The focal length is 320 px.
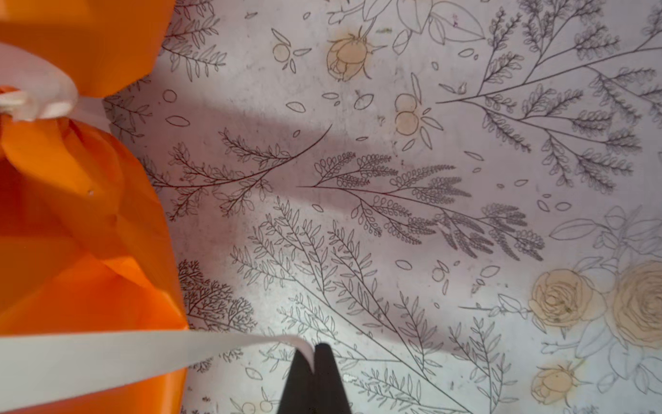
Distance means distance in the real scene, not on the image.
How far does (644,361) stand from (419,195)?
12.8cm

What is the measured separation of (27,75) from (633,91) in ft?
0.726

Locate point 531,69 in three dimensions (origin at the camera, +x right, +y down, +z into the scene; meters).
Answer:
(0.088, -0.057, 0.143)

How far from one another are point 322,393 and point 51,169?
96mm

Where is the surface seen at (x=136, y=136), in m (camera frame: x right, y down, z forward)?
(-0.092, -0.031, 0.146)

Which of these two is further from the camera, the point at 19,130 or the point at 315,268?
the point at 315,268

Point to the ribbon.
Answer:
[59,363]

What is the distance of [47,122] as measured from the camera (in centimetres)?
9.0

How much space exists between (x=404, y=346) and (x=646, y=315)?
11.1 centimetres

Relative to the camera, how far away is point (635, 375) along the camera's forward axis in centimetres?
16.5

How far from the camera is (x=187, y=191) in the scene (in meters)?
0.151

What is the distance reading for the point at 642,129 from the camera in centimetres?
14.7

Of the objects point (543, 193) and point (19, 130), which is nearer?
point (19, 130)

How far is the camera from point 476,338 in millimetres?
162

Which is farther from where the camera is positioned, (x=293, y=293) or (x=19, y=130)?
(x=293, y=293)

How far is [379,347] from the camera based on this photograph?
0.535ft

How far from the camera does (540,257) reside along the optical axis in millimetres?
156

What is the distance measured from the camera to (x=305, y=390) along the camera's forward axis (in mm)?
78
